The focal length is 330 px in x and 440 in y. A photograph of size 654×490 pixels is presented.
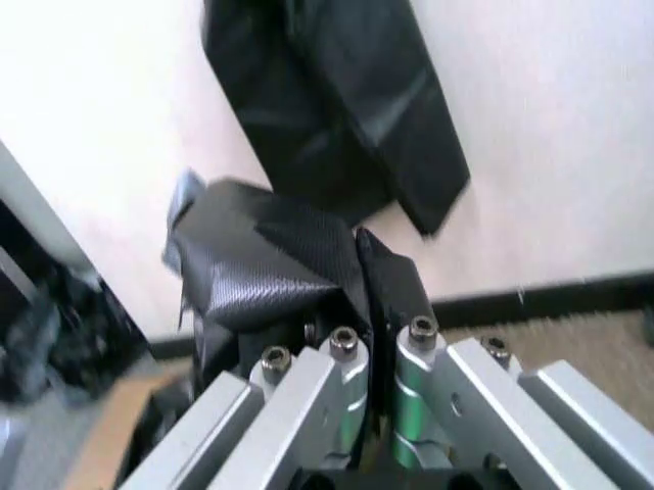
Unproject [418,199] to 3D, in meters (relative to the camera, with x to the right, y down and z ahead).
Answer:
(0.112, -0.041, 0.390)

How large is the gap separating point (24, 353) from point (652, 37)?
49.81 inches

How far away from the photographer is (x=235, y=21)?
32.4 cm

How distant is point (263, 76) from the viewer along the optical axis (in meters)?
0.34

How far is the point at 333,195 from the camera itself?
1.362ft

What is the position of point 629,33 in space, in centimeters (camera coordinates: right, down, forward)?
(29.6, -15.4, 31.7)

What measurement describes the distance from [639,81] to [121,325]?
39.07 inches

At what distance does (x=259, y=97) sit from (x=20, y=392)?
3.144 feet

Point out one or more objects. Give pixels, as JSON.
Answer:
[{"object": "bag", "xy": [281, 266]}]

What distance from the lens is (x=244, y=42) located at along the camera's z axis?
0.33m

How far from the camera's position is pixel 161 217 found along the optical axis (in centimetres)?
58.0

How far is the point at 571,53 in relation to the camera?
0.33 meters

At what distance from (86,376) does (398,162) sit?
0.81 metres

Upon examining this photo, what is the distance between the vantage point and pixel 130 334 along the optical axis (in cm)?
81.0

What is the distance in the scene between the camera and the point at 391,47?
326 mm
